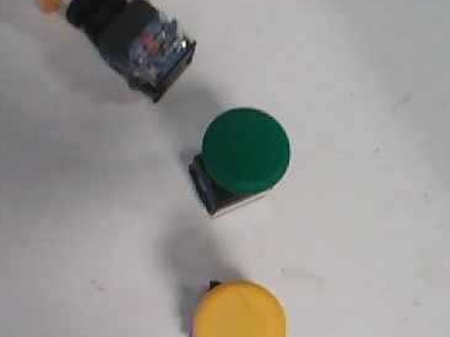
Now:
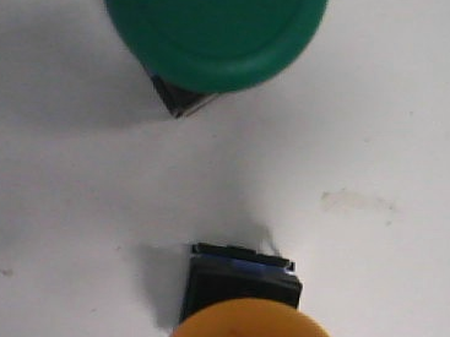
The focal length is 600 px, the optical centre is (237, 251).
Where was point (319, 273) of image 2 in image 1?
hidden
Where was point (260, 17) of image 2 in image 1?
[264, 167]
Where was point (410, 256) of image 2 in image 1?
[328, 310]
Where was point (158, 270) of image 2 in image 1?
[187, 299]
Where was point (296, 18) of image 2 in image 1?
[277, 169]
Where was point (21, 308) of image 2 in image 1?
[106, 312]
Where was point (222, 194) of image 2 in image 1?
[228, 261]
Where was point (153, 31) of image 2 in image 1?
[222, 167]
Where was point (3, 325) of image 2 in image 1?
[93, 320]
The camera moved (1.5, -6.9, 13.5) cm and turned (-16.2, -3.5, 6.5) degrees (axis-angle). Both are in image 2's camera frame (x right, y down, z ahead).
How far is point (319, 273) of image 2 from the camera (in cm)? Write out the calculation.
Same point in image 1: hidden, so can't triangulate
Depth ≈ 18.6 cm
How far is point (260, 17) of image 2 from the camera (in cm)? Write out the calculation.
Same point in image 1: (264, 167)
Lens distortion: small
Without the rotation = (264, 167) rotated by (16.2, 3.5, -6.5) degrees = (284, -24)
Parallax in y = -24 − 17 = -41 px
Pixels from centre = -24 − 251 = -275 px
Depth = (focal length × move down − pixels from centre × move ahead) ÷ parallax = (600 × (-6.9) − (-275) × 13.5) ÷ (-41) = (-4140 − (-3712.5)) ÷ (-41) = -427.5 ÷ (-41) = 10.4 cm
